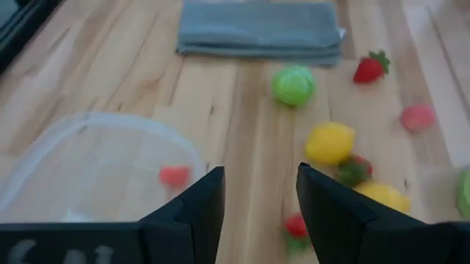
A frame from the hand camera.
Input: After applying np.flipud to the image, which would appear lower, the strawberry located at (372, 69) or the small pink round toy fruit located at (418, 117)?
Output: the strawberry
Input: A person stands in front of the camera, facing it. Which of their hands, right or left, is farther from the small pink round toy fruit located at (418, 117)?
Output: right
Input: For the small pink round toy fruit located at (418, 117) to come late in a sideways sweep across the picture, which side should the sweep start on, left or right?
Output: left
